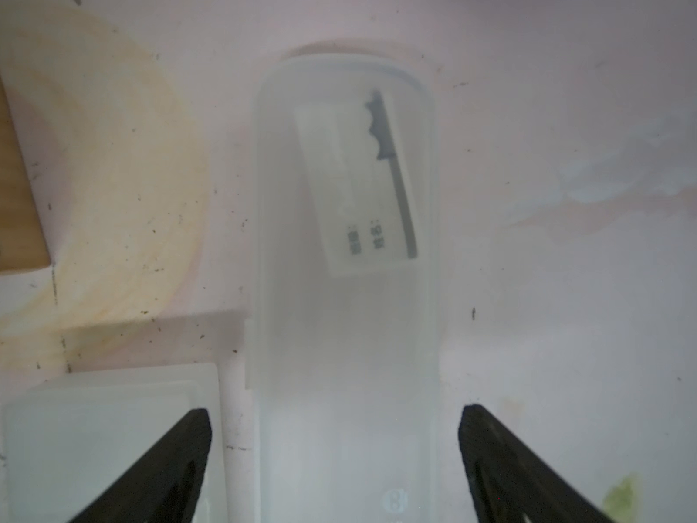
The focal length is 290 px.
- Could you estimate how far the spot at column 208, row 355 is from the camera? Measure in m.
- ~0.130 meters
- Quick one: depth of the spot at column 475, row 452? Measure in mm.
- ~84 millimeters
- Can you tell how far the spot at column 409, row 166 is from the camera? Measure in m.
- ~0.136 meters
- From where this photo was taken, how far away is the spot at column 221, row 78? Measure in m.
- ~0.127 meters
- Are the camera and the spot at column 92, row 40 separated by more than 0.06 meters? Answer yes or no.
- yes
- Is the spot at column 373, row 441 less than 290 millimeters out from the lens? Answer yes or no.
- yes
